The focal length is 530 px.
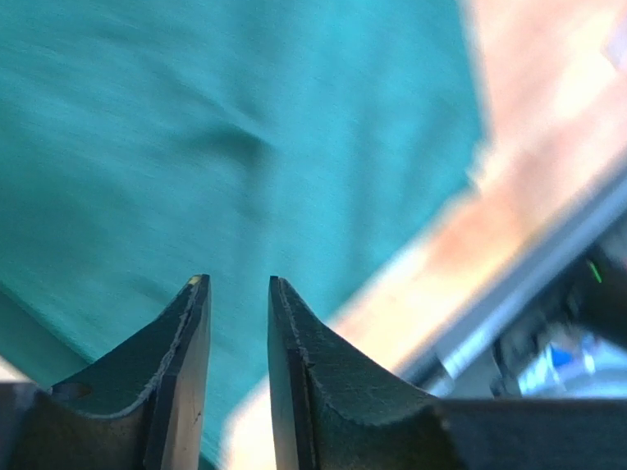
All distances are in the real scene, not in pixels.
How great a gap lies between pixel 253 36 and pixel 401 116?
0.308ft

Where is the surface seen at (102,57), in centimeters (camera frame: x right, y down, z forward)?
(-6.6, -5.6, 15.7)

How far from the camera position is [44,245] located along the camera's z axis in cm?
16.8

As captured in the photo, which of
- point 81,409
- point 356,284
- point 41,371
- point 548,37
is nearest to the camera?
point 81,409

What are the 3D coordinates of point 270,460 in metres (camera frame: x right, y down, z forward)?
(-0.025, 0.126, 0.299)

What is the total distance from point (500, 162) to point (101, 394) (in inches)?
11.87

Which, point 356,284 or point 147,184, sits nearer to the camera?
point 147,184

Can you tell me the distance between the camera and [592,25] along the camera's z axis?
0.335 meters

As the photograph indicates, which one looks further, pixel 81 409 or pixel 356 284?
pixel 356 284

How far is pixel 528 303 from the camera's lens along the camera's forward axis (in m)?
0.419

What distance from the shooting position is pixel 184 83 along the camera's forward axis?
17.9cm

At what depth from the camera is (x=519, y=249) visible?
1.277 feet

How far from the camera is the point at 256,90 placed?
0.199 m

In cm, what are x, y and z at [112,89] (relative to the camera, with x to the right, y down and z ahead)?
(-6.5, -4.7, 16.3)

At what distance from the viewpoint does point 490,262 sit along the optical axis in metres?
0.370

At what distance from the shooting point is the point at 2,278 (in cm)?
16.2

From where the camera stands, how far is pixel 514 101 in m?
0.314

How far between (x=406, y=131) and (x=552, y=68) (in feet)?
0.395

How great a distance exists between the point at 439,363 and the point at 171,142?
27.0 cm

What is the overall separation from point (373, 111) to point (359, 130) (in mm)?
11

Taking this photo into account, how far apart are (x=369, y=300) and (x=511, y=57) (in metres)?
0.150

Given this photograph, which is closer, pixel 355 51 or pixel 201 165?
pixel 201 165

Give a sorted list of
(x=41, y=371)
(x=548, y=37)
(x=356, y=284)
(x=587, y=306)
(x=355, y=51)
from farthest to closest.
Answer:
(x=587, y=306) → (x=548, y=37) → (x=356, y=284) → (x=355, y=51) → (x=41, y=371)
